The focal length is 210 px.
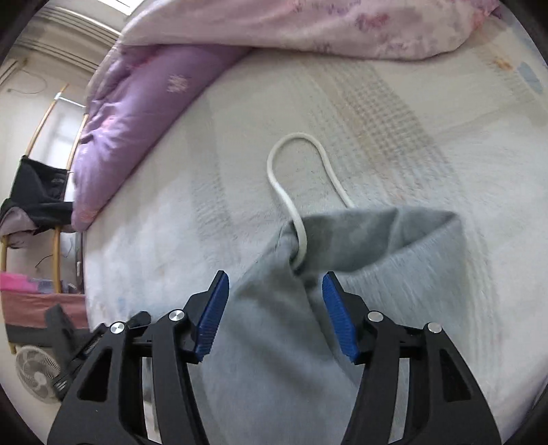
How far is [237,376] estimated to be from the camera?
20.3 centimetres

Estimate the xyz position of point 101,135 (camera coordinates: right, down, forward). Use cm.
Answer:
(-48.2, -25.2, 40.5)

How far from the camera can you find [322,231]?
186 millimetres

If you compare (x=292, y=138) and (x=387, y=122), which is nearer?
(x=387, y=122)

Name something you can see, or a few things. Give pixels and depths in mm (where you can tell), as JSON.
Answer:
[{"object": "bare bed", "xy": [411, 119], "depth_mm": 161}, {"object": "grey garment", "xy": [274, 342], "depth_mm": 187}, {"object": "pink quilt", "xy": [308, 24]}, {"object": "purple quilt", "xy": [136, 113], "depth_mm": 317}, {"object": "white cord", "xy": [270, 166]}]

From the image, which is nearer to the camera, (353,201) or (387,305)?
(387,305)

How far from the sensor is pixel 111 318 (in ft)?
1.28

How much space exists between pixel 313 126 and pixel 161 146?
1.008ft

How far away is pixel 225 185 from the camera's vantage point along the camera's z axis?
25.5cm

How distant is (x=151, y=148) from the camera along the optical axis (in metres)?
0.37

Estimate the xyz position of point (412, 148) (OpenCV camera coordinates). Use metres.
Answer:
(0.130, -0.073, 0.159)

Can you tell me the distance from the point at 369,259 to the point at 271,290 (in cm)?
9.4

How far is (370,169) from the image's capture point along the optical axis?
17.8 centimetres

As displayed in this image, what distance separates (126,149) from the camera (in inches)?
13.82

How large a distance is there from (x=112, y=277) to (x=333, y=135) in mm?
547

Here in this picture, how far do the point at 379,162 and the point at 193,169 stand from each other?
0.25 m

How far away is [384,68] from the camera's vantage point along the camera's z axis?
175 millimetres

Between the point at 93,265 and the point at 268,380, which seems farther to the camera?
the point at 93,265
